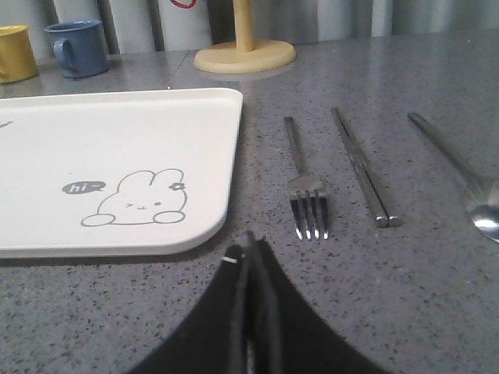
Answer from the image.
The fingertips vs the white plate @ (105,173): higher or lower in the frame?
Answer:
Lower
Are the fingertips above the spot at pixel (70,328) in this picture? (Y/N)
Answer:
Y
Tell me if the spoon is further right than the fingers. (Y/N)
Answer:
Y
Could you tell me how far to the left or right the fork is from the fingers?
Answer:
Right: 38 millimetres
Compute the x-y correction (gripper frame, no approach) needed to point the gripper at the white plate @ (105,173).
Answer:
Left: 110 millimetres / down: 52 millimetres
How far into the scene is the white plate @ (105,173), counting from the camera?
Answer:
Approx. 326 millimetres
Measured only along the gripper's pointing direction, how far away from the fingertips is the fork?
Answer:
Approx. 143 millimetres
